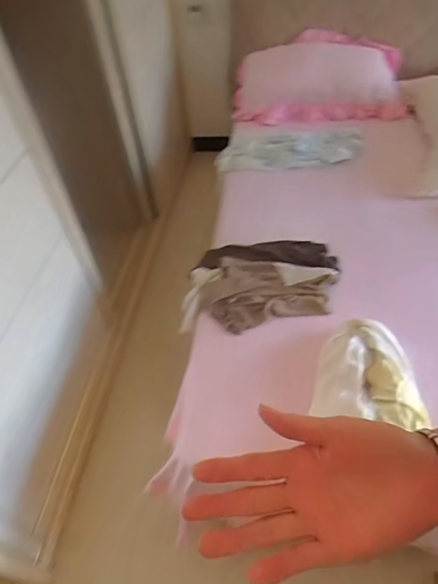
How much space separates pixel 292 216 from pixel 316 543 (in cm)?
156.6

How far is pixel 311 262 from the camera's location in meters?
1.179

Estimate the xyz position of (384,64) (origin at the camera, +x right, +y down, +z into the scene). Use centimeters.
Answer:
(68.4, -93.9, 170.6)

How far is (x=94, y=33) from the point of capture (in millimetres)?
1326

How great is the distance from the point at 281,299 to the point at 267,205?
0.734 m

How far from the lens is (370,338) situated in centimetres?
97.9

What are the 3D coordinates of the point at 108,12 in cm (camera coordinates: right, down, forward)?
(-36.3, -91.6, 135.3)

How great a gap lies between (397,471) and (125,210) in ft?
5.898

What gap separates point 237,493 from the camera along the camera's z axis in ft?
0.978

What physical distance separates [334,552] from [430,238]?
1239 mm

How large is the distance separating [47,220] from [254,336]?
625 millimetres

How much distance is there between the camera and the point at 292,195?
1659 millimetres

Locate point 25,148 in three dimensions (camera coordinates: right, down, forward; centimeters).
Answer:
(-45.9, -33.9, 97.7)

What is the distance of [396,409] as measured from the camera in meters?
0.844

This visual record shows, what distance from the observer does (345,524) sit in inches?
11.11

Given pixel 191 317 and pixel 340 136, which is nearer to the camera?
pixel 191 317

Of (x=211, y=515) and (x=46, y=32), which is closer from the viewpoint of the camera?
(x=211, y=515)

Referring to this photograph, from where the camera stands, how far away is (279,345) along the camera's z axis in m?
1.095

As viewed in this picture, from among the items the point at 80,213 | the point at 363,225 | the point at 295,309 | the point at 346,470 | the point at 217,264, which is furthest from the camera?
the point at 80,213

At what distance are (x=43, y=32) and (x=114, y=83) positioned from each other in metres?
0.320

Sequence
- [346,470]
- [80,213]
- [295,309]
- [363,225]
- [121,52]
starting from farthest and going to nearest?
1. [80,213]
2. [363,225]
3. [121,52]
4. [295,309]
5. [346,470]

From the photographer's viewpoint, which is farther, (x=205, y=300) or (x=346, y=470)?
(x=205, y=300)

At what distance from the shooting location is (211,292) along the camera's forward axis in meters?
1.138
